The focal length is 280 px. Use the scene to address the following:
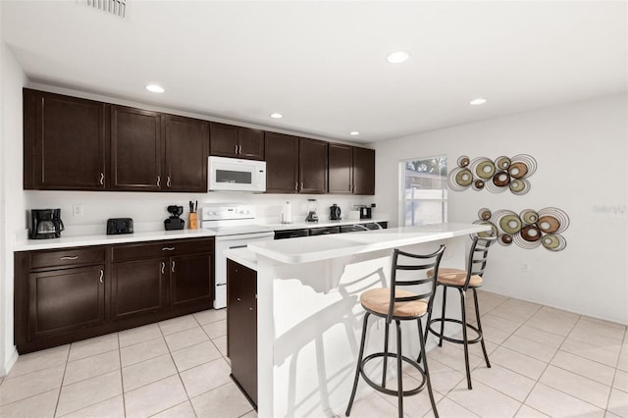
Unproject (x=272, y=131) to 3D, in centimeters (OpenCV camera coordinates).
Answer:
(-62, -115, 414)

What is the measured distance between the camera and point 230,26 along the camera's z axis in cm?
179

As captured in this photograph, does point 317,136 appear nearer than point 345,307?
No

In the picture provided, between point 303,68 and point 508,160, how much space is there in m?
3.07

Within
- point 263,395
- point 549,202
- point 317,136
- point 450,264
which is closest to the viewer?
point 263,395

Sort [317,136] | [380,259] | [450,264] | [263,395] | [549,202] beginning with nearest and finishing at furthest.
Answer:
1. [263,395]
2. [380,259]
3. [450,264]
4. [549,202]
5. [317,136]

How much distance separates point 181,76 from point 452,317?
3404 mm

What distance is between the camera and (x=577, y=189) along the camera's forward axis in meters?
3.23

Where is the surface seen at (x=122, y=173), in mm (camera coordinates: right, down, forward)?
(-2044, -382, 2971)

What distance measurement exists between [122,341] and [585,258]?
16.3 ft

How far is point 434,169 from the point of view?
469 centimetres

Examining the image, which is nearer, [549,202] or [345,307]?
[345,307]

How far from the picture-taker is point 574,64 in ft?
7.58

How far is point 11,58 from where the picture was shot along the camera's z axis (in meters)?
2.16

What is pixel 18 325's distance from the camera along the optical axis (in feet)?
7.45

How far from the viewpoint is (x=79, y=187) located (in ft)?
9.02

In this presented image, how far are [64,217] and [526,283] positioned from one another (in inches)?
216

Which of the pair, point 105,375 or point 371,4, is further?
point 105,375

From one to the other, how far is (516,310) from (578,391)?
1.54m

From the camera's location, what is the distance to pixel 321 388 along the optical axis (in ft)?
5.44

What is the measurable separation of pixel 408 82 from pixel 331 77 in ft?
2.46

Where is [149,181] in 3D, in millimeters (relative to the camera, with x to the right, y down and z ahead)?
(-1849, -315, 3137)

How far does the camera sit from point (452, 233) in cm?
213
